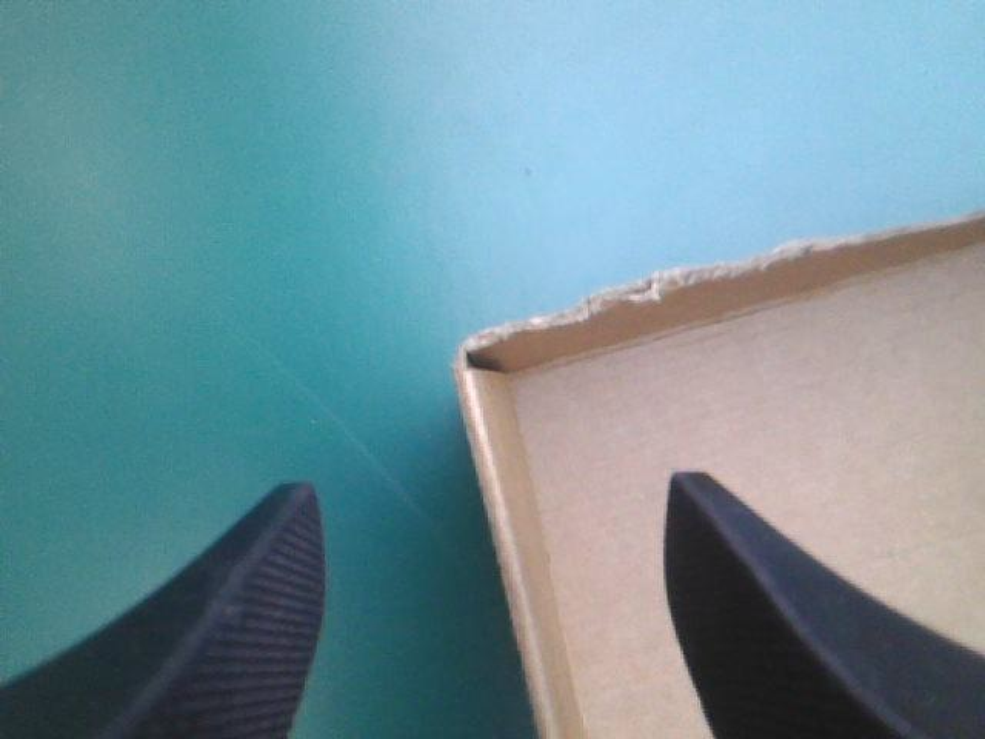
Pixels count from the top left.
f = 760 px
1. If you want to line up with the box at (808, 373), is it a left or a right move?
Right.
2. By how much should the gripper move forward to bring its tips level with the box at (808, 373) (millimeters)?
About 132 millimeters.
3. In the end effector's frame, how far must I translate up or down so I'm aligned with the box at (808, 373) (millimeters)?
Down by 31 millimeters.
